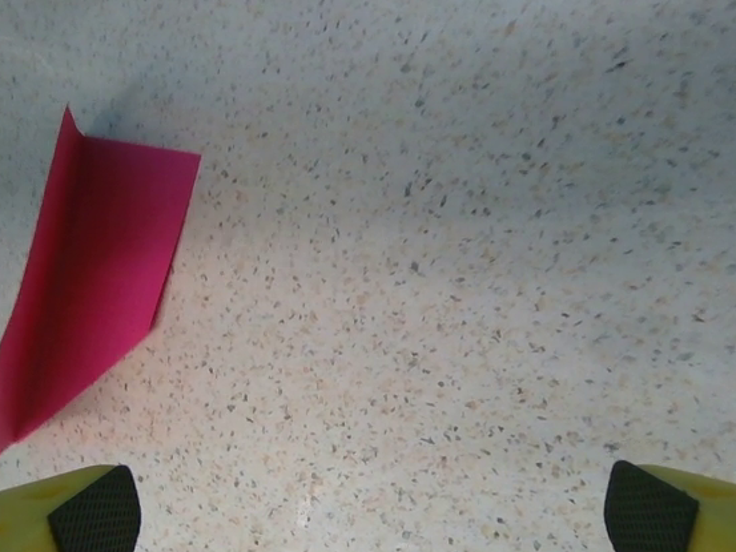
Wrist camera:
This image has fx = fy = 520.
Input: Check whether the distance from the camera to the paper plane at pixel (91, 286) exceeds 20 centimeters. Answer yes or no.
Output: yes
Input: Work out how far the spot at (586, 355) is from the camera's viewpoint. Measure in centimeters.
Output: 17.9 centimeters
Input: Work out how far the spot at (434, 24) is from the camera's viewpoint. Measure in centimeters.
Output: 21.8 centimeters
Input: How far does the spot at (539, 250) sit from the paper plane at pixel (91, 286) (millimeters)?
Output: 241 millimeters
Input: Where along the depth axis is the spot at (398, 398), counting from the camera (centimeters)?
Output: 20.7 centimeters
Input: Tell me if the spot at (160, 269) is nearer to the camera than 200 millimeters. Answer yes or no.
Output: no
